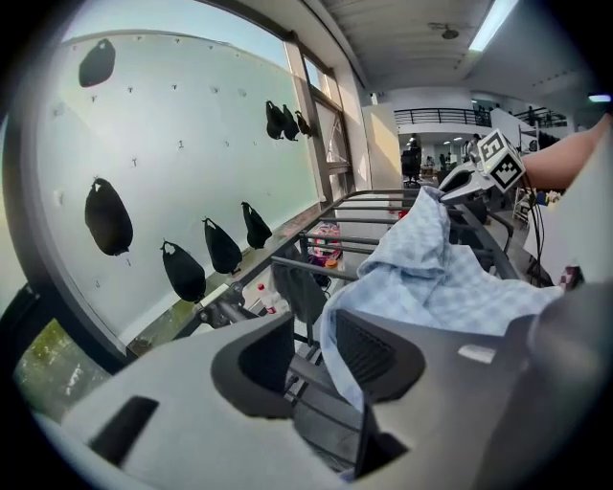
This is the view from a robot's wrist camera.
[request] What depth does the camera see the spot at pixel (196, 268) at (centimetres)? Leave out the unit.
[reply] 48.8
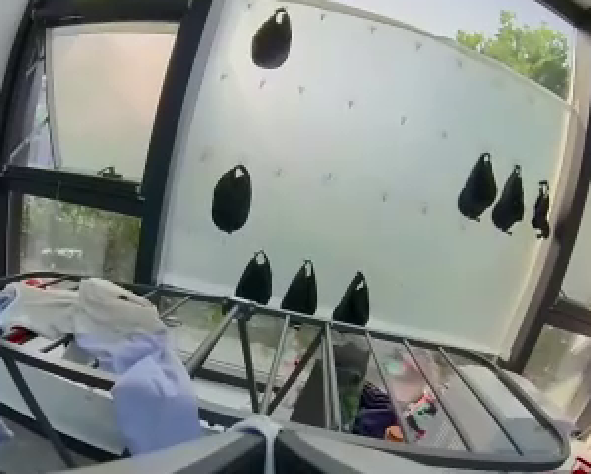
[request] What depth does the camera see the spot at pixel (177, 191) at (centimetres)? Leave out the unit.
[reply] 114.8
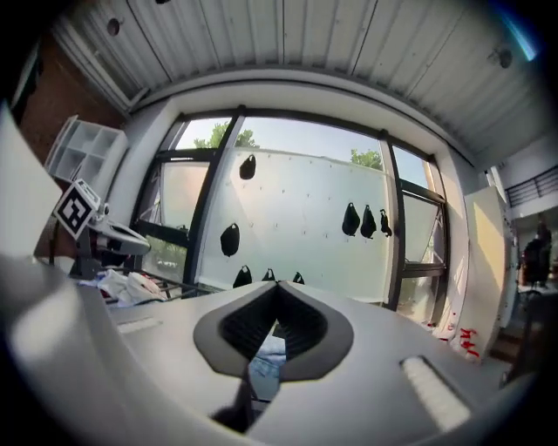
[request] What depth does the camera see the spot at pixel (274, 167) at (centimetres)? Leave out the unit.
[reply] 112.2
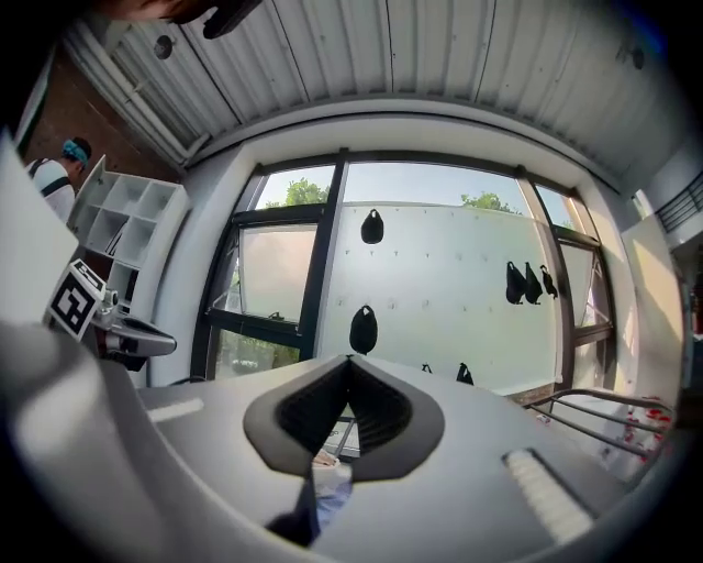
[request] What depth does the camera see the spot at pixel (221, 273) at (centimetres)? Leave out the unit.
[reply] 111.0
